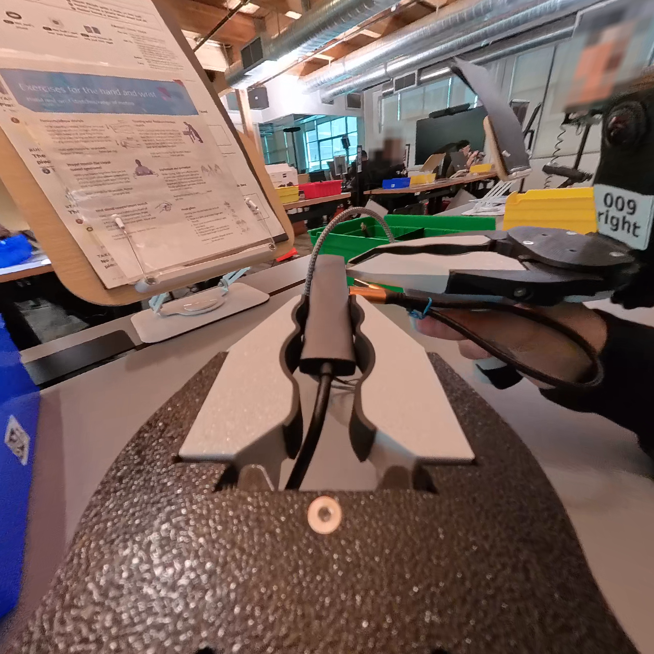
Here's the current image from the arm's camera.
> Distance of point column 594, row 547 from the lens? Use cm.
About 15.3 cm.
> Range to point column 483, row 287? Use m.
About 0.153 m.
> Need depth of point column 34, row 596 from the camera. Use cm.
About 16.2 cm.
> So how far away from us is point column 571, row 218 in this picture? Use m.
About 0.653 m.
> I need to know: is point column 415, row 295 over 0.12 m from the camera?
Yep.
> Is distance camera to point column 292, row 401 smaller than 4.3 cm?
Nope.
